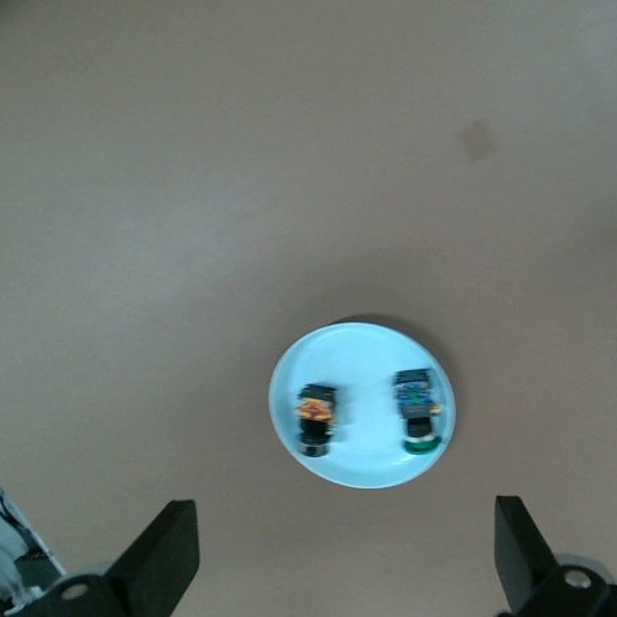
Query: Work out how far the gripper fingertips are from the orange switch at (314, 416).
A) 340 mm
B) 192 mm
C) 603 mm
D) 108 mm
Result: A
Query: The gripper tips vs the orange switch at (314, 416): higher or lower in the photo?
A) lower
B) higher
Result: A
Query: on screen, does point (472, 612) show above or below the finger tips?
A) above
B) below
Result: B
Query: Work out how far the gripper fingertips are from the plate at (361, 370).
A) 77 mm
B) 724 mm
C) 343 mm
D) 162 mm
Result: C
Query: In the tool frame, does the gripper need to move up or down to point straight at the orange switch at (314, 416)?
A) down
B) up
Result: A
